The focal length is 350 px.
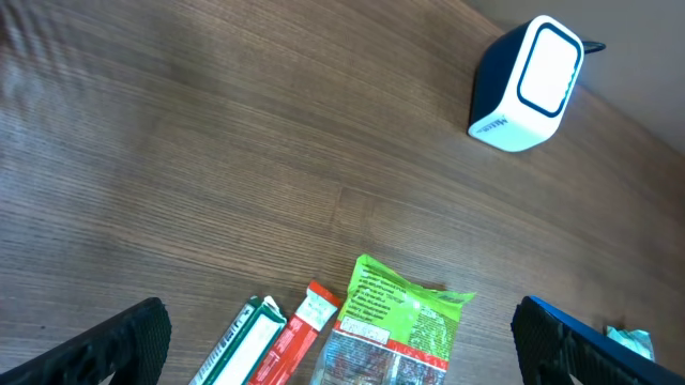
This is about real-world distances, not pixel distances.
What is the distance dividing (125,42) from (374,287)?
0.919 ft

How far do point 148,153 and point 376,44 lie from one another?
0.247 metres

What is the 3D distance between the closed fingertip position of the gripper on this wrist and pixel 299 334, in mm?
206

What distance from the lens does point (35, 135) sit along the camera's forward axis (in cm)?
23.4

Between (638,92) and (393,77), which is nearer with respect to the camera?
(393,77)

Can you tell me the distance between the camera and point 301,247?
0.304 meters

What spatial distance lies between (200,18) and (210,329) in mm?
255

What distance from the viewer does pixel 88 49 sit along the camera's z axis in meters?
0.254

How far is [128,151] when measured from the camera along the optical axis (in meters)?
0.257

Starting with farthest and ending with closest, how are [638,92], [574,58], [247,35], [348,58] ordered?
[638,92]
[574,58]
[348,58]
[247,35]

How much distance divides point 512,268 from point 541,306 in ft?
1.196

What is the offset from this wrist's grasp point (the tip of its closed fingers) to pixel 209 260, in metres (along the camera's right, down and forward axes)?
(-0.104, 0.019, 0.175)

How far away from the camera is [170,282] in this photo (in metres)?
0.257

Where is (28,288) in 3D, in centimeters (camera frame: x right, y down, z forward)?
(-20.4, 6.1, 22.2)

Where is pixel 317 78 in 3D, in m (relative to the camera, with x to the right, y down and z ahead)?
(-0.025, -0.110, 0.332)

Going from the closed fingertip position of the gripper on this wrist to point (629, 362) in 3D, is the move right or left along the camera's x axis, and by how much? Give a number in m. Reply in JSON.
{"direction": "right", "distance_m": 0.052}

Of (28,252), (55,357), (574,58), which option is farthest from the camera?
(574,58)

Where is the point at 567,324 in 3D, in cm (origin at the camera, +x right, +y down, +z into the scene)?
(4.9, 2.9, 7.5)

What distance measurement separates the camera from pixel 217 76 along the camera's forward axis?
29.2 centimetres

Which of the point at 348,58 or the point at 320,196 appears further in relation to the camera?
the point at 348,58

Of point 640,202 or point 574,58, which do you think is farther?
point 640,202

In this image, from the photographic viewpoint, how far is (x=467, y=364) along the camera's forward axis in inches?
14.34

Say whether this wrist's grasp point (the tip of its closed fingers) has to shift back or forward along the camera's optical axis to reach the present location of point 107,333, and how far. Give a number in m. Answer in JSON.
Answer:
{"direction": "back", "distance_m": 0.023}

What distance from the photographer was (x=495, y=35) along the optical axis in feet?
1.482

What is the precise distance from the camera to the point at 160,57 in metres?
0.274

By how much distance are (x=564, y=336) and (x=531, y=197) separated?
1.366ft

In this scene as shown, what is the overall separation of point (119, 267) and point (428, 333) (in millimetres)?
264
